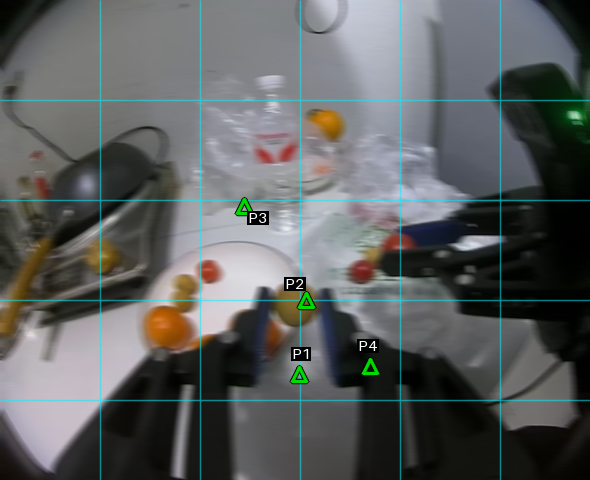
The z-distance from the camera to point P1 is 6.6 in.
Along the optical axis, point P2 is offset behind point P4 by 2.0 in.
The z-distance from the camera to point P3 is 16.7 in.
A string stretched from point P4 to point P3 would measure 15.5 in.
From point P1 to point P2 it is 4.0 in.
